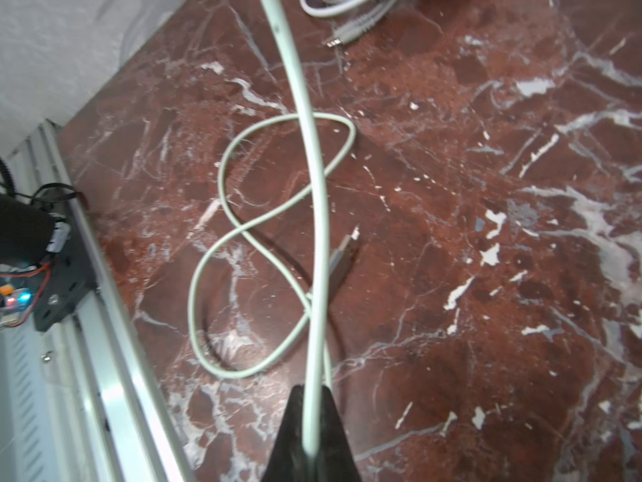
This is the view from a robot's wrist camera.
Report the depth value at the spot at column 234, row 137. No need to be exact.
The spot at column 234, row 137 has a depth from the camera of 28 cm.

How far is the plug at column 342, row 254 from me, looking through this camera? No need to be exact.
The range from the camera to the plug at column 342, row 254 is 19 cm.

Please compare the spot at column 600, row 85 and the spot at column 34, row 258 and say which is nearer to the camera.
From the camera's viewpoint, the closer of the spot at column 600, row 85 and the spot at column 34, row 258 is the spot at column 600, row 85.

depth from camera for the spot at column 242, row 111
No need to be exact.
The spot at column 242, row 111 is at a depth of 29 cm.

